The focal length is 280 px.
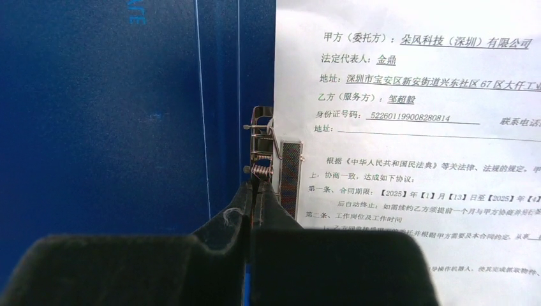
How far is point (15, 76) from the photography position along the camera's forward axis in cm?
16.1

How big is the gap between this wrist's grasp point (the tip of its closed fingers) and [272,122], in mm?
39

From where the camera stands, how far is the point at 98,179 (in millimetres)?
177

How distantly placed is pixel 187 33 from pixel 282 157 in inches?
3.39

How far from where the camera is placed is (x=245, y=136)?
0.166 m

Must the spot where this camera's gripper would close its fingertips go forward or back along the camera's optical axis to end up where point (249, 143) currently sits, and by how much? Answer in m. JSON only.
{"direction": "forward", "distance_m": 0.021}

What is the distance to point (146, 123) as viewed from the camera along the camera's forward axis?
0.542ft

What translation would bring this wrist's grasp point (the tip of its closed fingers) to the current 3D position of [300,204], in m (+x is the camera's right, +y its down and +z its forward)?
(0.026, 0.013, 0.023)

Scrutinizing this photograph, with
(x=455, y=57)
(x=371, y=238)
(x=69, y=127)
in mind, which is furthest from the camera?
(x=69, y=127)

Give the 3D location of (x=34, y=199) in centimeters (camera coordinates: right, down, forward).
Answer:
(-15.9, 3.0, 18.4)

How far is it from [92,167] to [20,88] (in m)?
0.060

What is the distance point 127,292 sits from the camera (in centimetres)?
2.9

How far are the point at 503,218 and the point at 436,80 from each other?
99mm

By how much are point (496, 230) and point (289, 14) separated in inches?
7.11

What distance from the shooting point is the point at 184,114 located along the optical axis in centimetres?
16.3

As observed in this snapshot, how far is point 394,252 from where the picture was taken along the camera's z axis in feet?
0.109

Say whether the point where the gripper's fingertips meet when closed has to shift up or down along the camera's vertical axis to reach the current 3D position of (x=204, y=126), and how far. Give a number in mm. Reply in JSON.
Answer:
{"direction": "up", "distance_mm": 35}

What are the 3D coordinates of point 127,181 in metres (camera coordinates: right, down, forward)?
(-0.092, 0.016, 0.177)

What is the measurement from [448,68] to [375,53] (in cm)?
4.0

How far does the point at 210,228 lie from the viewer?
85 millimetres

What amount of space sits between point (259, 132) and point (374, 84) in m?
0.069

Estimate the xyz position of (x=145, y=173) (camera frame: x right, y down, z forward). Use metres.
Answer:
(-0.080, 0.011, 0.175)

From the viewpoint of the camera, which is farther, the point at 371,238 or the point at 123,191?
the point at 123,191

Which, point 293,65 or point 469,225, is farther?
point 469,225

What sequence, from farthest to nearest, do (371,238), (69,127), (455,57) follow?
(69,127), (455,57), (371,238)

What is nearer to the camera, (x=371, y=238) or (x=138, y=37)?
(x=371, y=238)

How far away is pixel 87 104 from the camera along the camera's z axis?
0.535 feet
